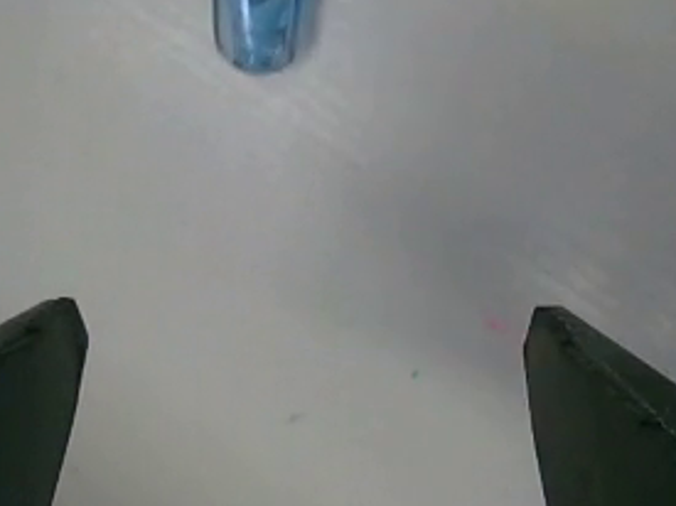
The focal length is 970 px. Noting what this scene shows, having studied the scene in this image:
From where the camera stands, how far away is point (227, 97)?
9.57 inches

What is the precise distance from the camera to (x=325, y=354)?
0.890ft

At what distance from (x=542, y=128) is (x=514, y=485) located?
0.106 metres

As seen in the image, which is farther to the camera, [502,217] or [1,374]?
[502,217]

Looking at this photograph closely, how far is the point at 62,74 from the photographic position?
252mm

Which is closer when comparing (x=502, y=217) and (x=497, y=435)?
(x=502, y=217)

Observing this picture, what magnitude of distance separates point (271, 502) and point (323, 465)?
0.97 inches

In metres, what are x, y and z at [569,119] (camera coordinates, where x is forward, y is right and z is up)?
(0.223, 0.054, 0.031)

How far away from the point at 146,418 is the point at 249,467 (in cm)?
3.5

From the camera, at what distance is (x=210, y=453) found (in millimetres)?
299

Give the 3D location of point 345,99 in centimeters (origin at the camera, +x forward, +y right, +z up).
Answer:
(23.5, 0.2, 3.8)

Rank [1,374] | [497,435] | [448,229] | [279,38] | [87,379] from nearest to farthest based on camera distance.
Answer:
[1,374]
[279,38]
[448,229]
[497,435]
[87,379]

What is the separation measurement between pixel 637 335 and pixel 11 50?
0.179 meters

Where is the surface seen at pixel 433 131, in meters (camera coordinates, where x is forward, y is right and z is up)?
(0.233, 0.023, 0.030)

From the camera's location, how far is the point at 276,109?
241mm

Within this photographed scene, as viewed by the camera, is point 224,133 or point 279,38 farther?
point 224,133

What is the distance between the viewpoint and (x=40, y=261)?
28.2 cm

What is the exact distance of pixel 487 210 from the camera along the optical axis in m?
0.239

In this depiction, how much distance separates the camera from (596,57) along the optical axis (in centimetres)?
21.5

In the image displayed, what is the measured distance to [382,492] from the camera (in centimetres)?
28.8

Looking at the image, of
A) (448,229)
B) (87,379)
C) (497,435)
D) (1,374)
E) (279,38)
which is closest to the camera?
(1,374)

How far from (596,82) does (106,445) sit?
18.9 centimetres

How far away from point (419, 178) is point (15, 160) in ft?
0.375
